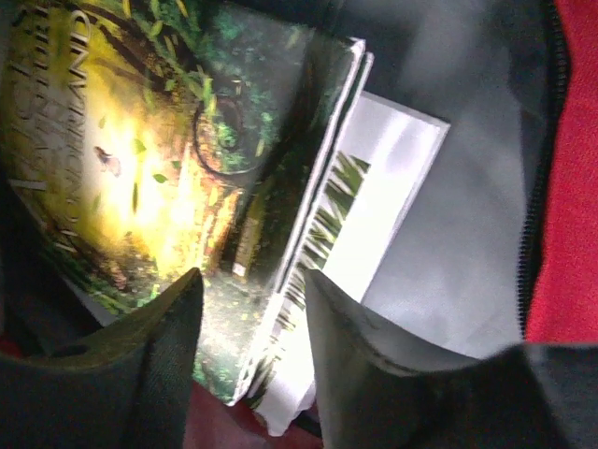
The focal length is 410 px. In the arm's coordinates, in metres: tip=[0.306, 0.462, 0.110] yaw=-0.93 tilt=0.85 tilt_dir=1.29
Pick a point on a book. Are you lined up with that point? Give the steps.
Book: pixel (172, 109)
Spot straight below the gripper: (264, 274)
Error right in the picture ≈ -0.037 m
Error up in the picture ≈ 0.061 m
Picture right, in the arm's axes = (cos(yaw), sin(yaw)) = (cos(-0.93), sin(-0.93)) = (0.598, -0.802)
Picture up, in the arm's axes = (-sin(yaw), cos(yaw)) = (0.802, 0.598)
Move = error right × picture right + error up × picture up = -0.037 × (0.598, -0.802) + 0.061 × (0.802, 0.598) = (0.027, 0.066) m
Target = tip + move = (0.306, 0.462) + (0.027, 0.066) = (0.333, 0.528) m
Distance to move = √(0.027² + 0.066²) = 0.071 m
Lined up (within 0.02 m)? 0.071 ≥ 0.02, so no
